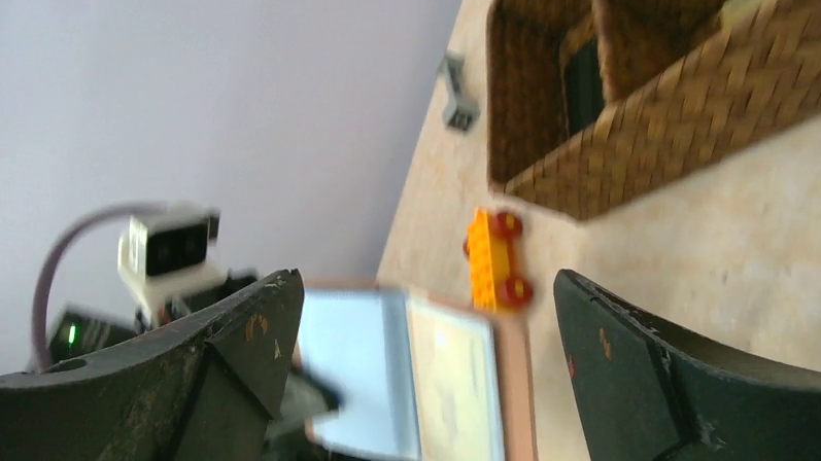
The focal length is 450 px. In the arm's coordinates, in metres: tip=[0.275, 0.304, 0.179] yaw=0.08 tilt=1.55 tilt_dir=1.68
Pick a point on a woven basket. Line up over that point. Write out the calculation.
Woven basket: pixel (778, 67)
Spot straight below the gripper: (731, 361)
Offset right in the image ≈ 0.093 m
Offset up in the image ≈ 0.080 m
Image right, in the arm's axes = (cos(yaw), sin(yaw)) = (cos(0.08), sin(0.08)) = (0.997, 0.080)
Image up, in the arm's axes = (-sin(yaw), cos(yaw)) = (-0.080, 0.997)
Move = offset right · image right + offset up · image up = 0.093 · (0.997, 0.080) + 0.080 · (-0.080, 0.997) = (0.086, 0.087) m
New position = tip + move = (0.275, 0.304) + (0.086, 0.087) = (0.361, 0.391) m
Length of the move = √(0.086² + 0.087²) = 0.122 m
Already lined up (within 0.02 m)? 0.122 ≥ 0.02, so no
